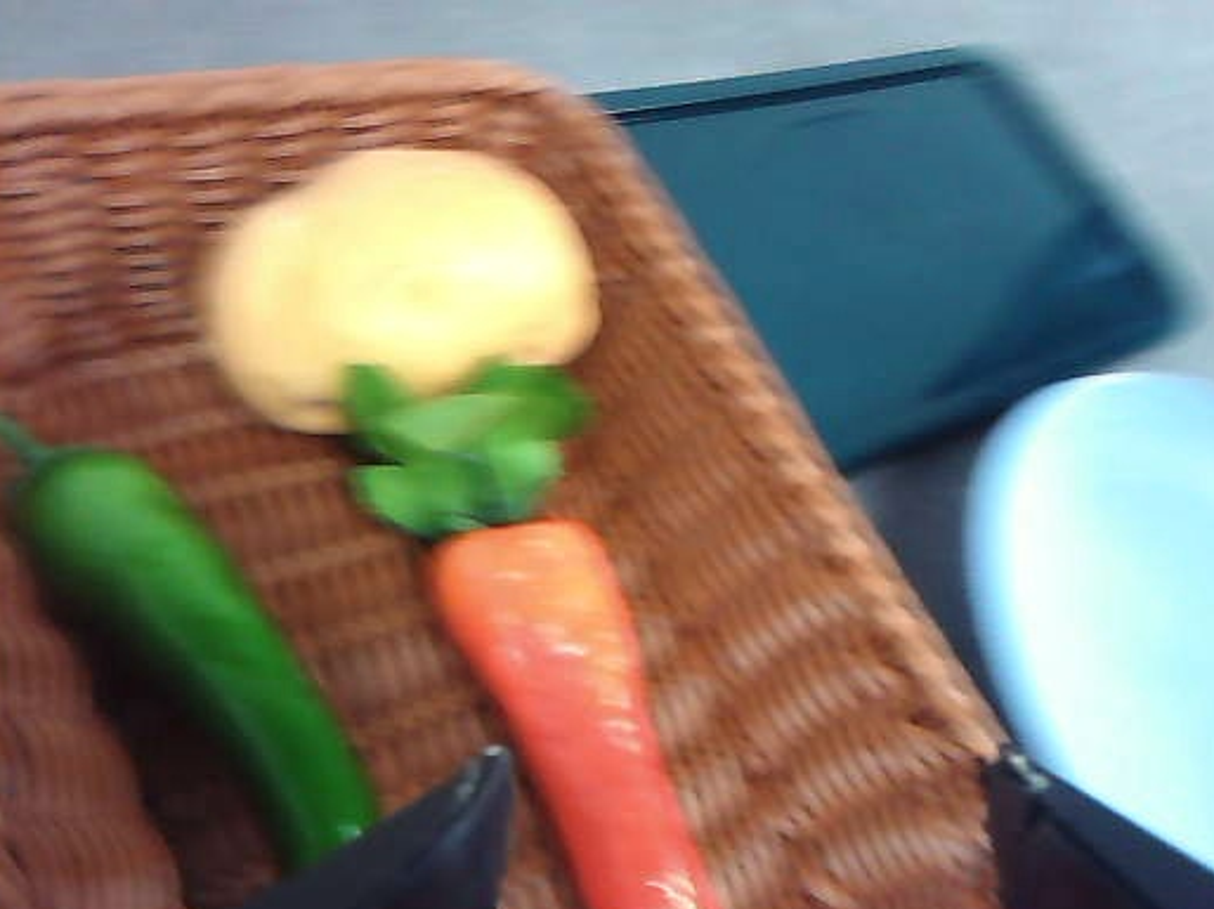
The z-distance from the camera to the green pepper is 220 millimeters.
The width of the potato is 59 millimeters.
Along its longest axis, the potato measures 90 millimeters.
Between the carrot and the basket, the one that lies farther from the camera is the basket.
